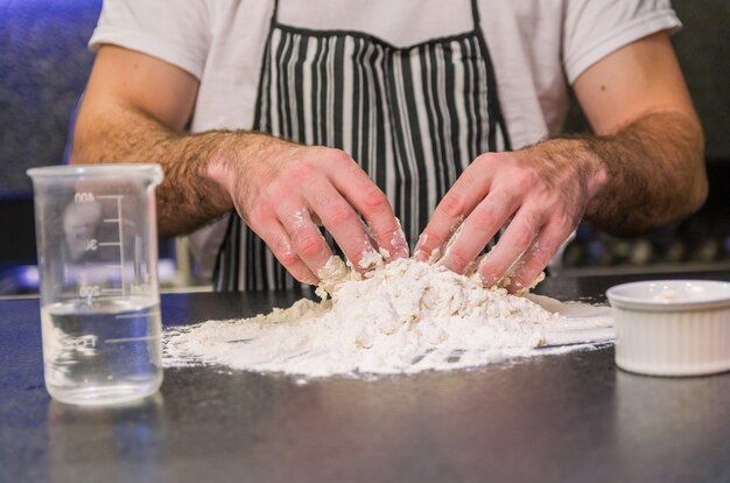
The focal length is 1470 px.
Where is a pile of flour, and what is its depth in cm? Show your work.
Pixel: (391, 328)
Edges: (167, 342), (608, 314)
Apparent size = √((608 − 167)² + (342 − 314)²) = 442 px
Physical size ≈ 29.4 cm
Depth = focal length × physical size ÷ apparent size = 1470 × 29.4 ÷ 442 = 97.8 cm
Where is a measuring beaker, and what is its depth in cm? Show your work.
Pixel: (98, 280)
Edges: (93, 166), (105, 401)
Apparent size = √((105 − 93)² + (401 − 166)²) = 235 px
Physical size ≈ 13.6 cm
Depth = focal length × physical size ÷ apparent size = 1470 × 13.6 ÷ 235 = 85.1 cm
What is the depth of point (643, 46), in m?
1.401
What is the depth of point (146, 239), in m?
0.862
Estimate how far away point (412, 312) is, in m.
0.968
